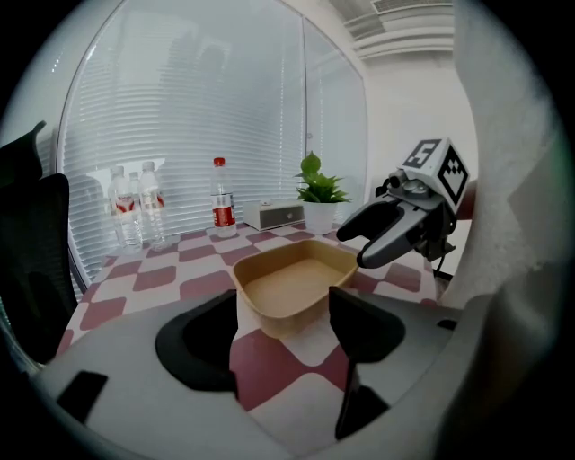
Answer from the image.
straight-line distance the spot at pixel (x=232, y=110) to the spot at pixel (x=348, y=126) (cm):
99
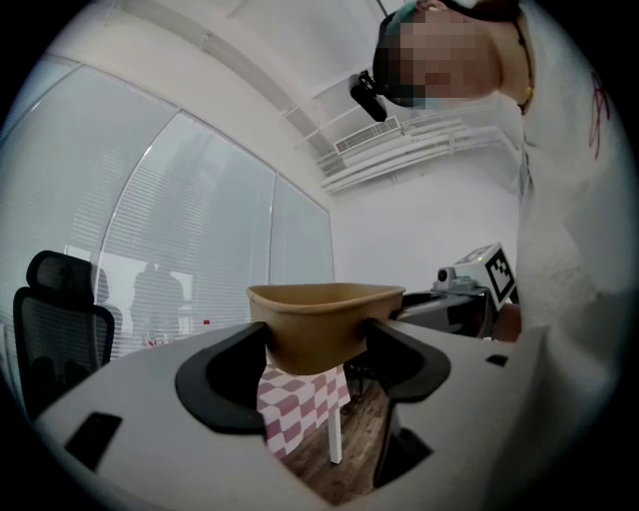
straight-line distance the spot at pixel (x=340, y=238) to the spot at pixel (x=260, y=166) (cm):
146
